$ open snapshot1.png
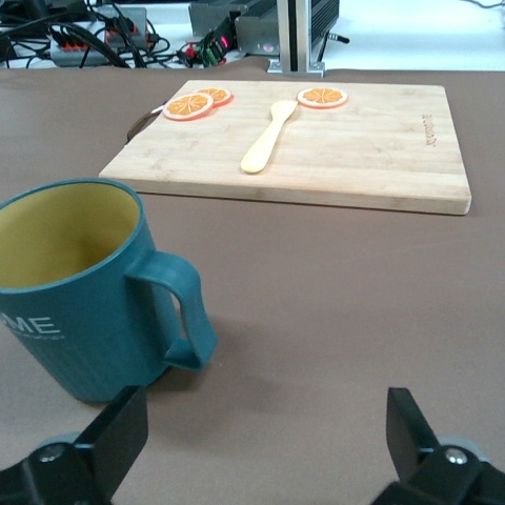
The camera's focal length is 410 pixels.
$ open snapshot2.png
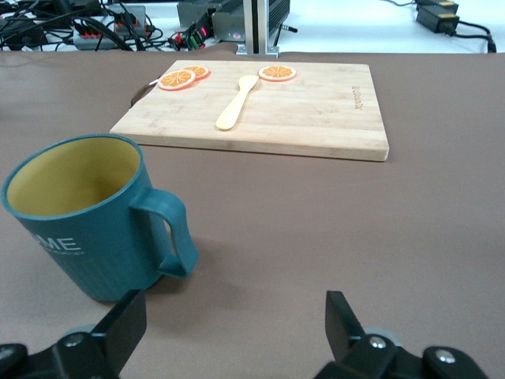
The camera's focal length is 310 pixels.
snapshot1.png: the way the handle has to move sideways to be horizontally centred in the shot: right.
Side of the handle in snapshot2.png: left.
